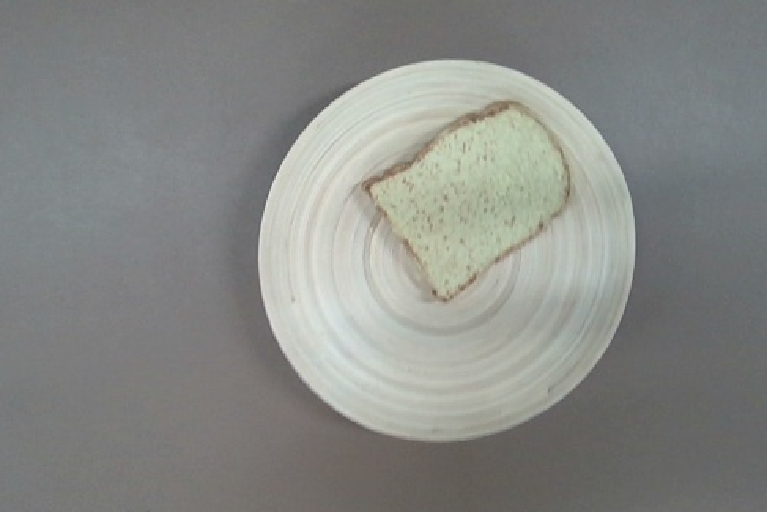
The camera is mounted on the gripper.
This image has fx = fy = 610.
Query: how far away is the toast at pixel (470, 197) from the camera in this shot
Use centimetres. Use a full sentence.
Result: Looking through the camera, the toast at pixel (470, 197) is about 48.8 cm away.
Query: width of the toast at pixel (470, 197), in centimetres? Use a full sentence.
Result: Side to side, the width of the toast at pixel (470, 197) is about 14.0 cm.
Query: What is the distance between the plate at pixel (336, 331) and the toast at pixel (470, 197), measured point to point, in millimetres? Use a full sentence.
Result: Taking depth into account, the plate at pixel (336, 331) and the toast at pixel (470, 197) are 154 mm apart.
